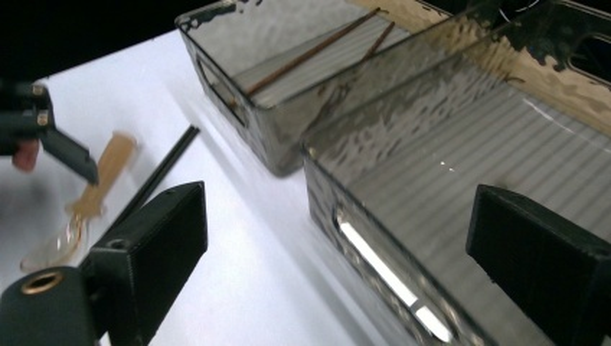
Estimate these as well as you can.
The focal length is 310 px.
If you stretched a string from the point at (159, 309) straight to the point at (608, 170), how long would it be?
A: 163 millimetres B: 314 millimetres C: 85 millimetres
B
If you stretched a string from the point at (153, 222) straight to the point at (574, 307), how long would it be?
A: 88 millimetres B: 174 millimetres
A
If you stretched a string from the point at (192, 211) straight to the point at (326, 289), how long would it be?
A: 330 millimetres B: 504 millimetres C: 216 millimetres D: 141 millimetres
D
Please report the distance between the lens and the point at (192, 211).
A: 314 millimetres B: 82 millimetres C: 42 millimetres D: 160 millimetres
B
Between the point at (574, 307) and the point at (407, 117), which is nearer the lens?
A: the point at (574, 307) B: the point at (407, 117)
A
For this photo, is the point at (608, 170) or the point at (159, 309) closer to the camera?
A: the point at (608, 170) B: the point at (159, 309)
B
Range to the point at (153, 222)?
A: 239 millimetres B: 103 millimetres C: 157 millimetres D: 68 millimetres
D
What's the distance to the point at (326, 289) from the camera position?
A: 200 millimetres B: 141 millimetres
A
